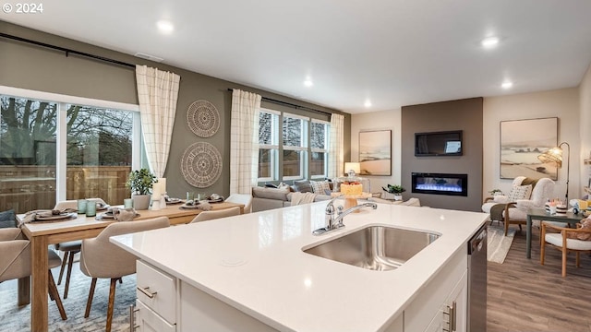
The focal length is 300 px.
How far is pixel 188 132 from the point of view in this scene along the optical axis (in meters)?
4.61

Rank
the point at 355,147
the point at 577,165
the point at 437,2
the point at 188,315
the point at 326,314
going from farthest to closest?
the point at 355,147 → the point at 577,165 → the point at 437,2 → the point at 188,315 → the point at 326,314

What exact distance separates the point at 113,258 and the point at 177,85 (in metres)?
2.96

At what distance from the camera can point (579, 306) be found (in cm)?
253

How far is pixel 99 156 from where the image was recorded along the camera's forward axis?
387 cm

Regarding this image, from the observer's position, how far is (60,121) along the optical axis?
353 centimetres

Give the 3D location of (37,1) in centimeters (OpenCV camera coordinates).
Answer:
(-231, -148, 267)

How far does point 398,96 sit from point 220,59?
3927 millimetres

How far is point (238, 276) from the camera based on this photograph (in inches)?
36.6

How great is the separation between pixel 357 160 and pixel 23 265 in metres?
7.40

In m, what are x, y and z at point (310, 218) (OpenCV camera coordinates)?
(0.09, 0.32, 1.84)

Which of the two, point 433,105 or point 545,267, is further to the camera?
point 433,105

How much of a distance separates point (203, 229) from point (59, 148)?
121 inches

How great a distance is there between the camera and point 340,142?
7930 millimetres

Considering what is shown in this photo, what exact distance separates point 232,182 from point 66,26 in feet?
9.70

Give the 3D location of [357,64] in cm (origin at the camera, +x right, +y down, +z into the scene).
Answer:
(90, -148, 431)

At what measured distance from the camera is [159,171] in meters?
4.13

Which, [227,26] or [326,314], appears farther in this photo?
[227,26]

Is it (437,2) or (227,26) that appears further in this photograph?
(227,26)

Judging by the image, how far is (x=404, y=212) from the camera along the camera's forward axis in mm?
2092

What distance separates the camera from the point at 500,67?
4445mm

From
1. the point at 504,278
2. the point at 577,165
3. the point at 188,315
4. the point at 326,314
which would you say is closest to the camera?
the point at 326,314

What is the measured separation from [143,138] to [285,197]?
2.24 metres
